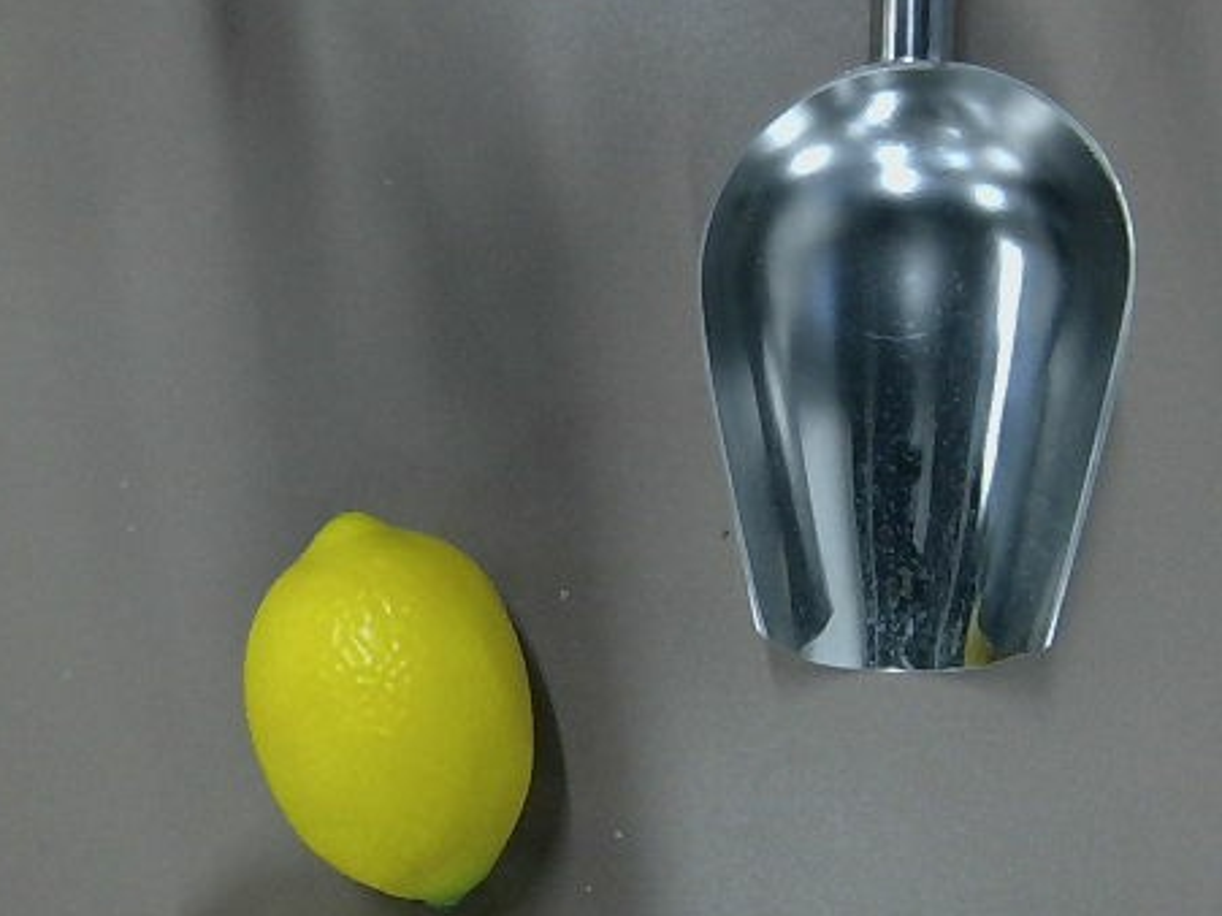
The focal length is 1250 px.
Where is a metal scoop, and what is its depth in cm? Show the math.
Location: (917, 375)
Opposite edges: (713, 211), (1128, 211)
Apparent size = 1128 - 713 = 415 px
Physical size: about 9.2 cm
Distance from the camera = focal length * physical size / apparent size = 1250 * 9.2 / 415 = 27.7 cm
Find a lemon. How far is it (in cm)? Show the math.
Location: (386, 705)
Opposite edges: (338, 871), (443, 543)
Apparent size = sqrt((443 - 338)^2 + (871 - 543)^2) = 344 px
Physical size: about 7.7 cm
Distance from the camera = focal length * physical size / apparent size = 1250 * 7.7 / 344 = 28.0 cm
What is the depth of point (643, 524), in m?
0.33
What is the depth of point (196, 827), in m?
0.34
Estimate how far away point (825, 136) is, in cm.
28.1
